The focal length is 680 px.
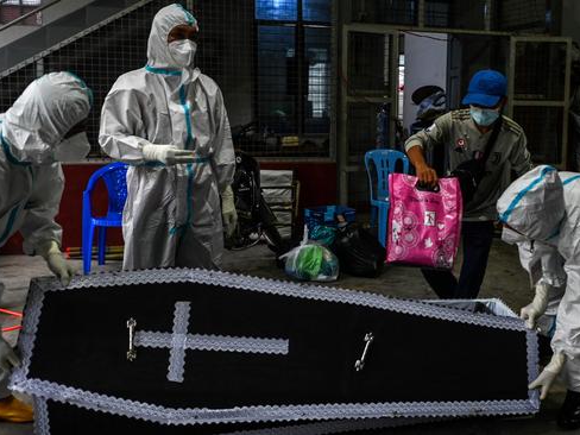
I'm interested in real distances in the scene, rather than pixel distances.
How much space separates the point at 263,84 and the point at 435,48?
459cm

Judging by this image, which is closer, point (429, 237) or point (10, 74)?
point (429, 237)

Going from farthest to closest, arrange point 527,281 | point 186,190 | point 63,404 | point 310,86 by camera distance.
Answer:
point 310,86
point 527,281
point 186,190
point 63,404

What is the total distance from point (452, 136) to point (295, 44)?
2.86 metres

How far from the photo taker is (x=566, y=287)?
7.30ft

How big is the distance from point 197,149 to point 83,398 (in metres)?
1.17

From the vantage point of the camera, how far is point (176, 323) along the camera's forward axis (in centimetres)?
188

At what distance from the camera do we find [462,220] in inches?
114

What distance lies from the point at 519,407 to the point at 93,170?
3648 mm

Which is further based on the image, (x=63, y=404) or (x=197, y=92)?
(x=197, y=92)

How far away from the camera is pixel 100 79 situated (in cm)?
490

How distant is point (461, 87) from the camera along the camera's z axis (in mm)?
7267

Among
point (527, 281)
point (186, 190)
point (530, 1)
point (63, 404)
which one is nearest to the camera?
point (63, 404)

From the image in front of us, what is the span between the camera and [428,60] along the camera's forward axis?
9.47 metres

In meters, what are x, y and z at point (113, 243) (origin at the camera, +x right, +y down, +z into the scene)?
(-1.30, 0.19, 5.03)

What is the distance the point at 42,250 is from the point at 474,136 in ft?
5.75

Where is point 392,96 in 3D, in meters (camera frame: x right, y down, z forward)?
(0.82, -0.97, 5.48)

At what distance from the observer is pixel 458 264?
4.64 m

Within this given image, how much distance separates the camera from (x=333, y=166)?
5596mm

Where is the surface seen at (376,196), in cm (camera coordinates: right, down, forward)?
(65, -16, 518)

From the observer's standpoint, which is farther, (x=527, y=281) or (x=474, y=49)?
(x=474, y=49)

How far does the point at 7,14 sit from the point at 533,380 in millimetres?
6879

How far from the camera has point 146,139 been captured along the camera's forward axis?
8.66 ft
